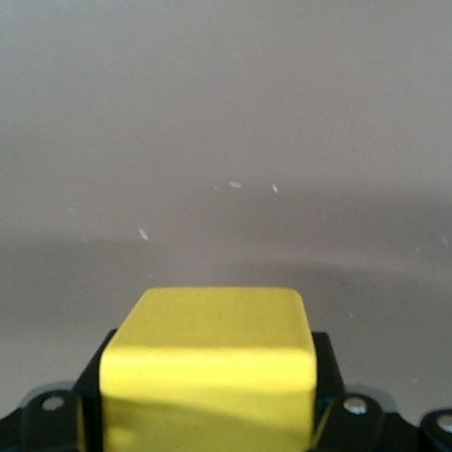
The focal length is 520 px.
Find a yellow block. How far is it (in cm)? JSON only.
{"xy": [209, 367], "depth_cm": 11.8}
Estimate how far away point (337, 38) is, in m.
0.26
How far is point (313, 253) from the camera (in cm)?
27.4
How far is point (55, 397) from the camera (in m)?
0.12
